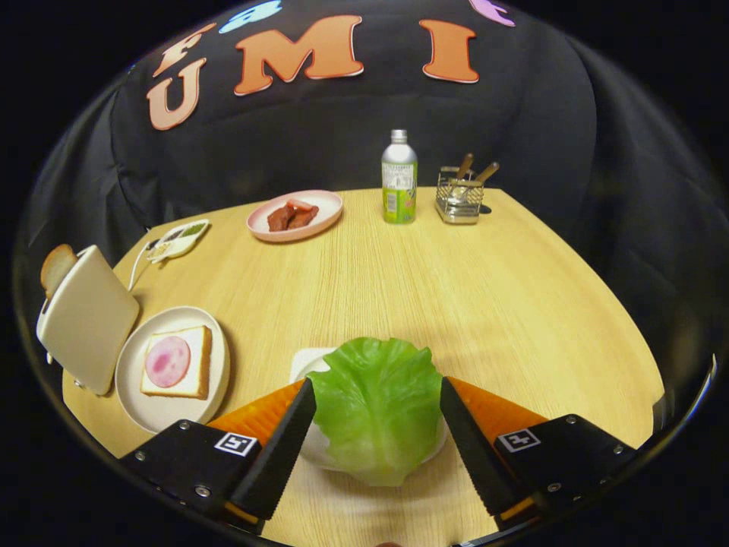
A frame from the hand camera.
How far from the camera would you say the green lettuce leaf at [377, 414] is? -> 15.2 centimeters
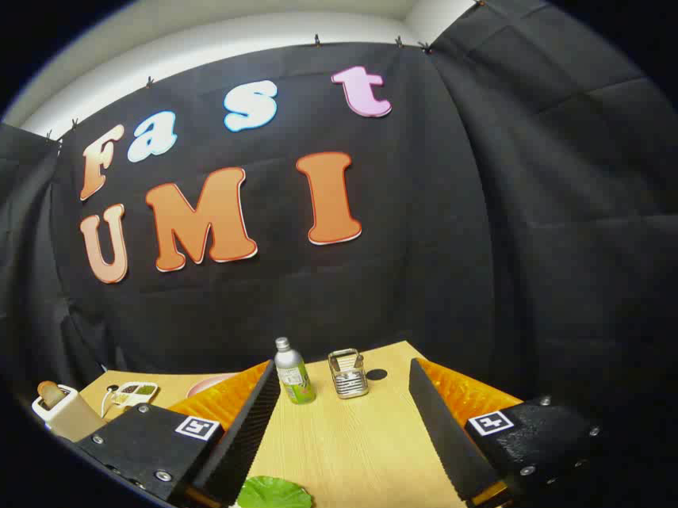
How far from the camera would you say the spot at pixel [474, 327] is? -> 74.5 centimeters
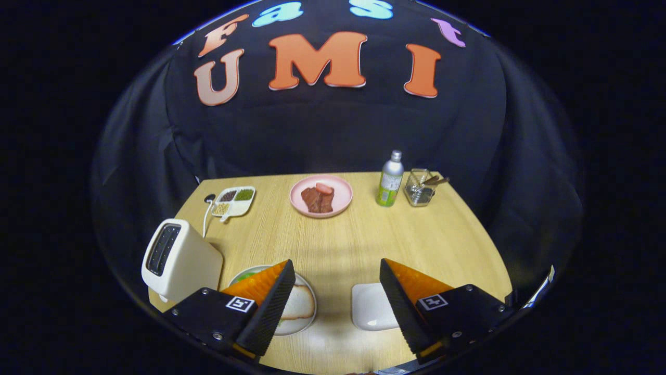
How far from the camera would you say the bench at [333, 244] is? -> 40.9 centimeters
